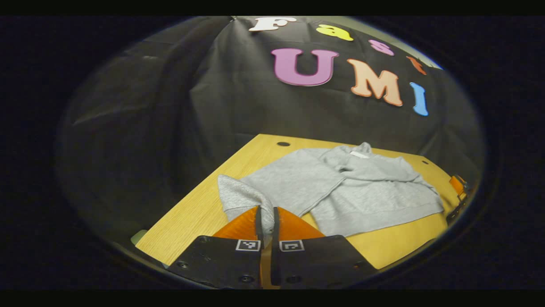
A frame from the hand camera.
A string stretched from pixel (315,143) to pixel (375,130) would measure 36.1 cm.
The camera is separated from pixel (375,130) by 60.9 cm.
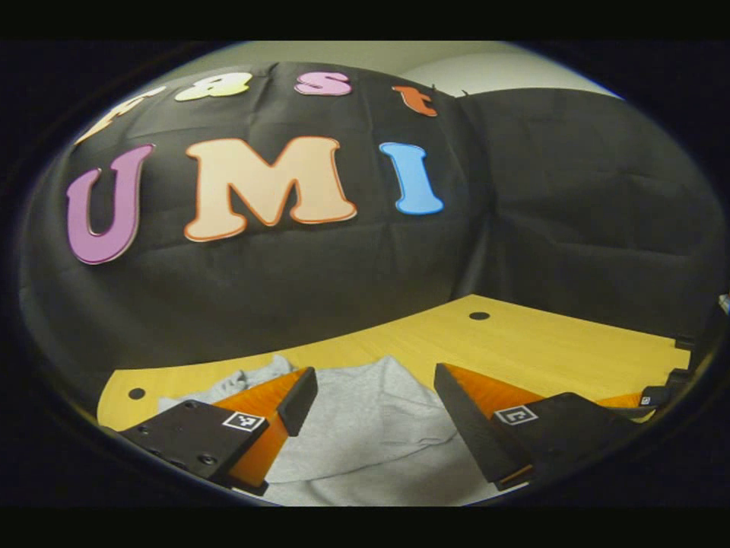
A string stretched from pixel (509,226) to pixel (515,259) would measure 13.3 cm.
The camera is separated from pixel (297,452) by 22.4 cm.
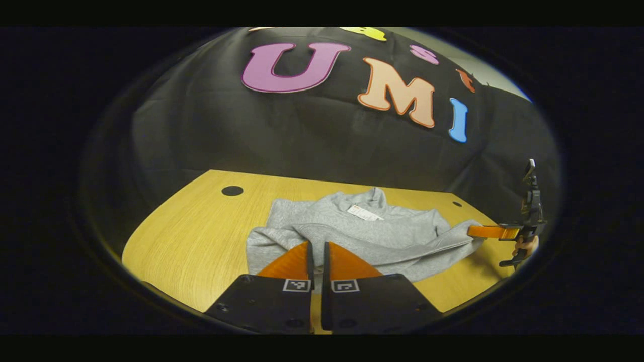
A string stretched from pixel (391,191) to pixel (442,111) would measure 44.5 cm.
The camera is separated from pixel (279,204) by 34.4 cm.
